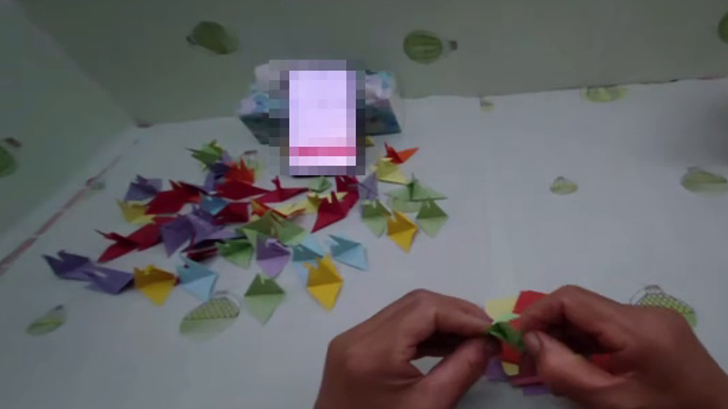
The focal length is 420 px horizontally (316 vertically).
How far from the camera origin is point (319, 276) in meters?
0.359

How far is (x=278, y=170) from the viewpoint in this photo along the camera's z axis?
0.543 m

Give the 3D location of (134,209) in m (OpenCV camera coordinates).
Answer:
(-0.225, 0.011, 0.515)

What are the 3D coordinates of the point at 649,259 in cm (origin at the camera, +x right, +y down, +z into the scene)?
(22.8, 5.6, 29.2)

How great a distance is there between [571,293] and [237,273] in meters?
0.306

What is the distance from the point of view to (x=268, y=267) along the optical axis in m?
0.398

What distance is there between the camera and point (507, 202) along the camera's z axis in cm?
39.3

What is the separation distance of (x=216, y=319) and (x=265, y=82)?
1.214ft

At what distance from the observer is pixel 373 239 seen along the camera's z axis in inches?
15.53

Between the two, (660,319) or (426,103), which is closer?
(660,319)

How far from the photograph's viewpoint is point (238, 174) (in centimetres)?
52.1

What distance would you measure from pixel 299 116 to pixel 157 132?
0.239 meters

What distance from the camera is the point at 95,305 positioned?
0.415 m

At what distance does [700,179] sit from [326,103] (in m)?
0.432

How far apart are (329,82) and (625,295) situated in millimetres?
463

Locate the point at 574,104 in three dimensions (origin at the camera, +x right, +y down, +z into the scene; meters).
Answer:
(0.266, -0.171, 0.510)

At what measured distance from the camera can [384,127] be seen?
53.9 cm

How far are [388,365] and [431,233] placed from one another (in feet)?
0.694

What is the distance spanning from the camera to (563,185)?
0.394 metres
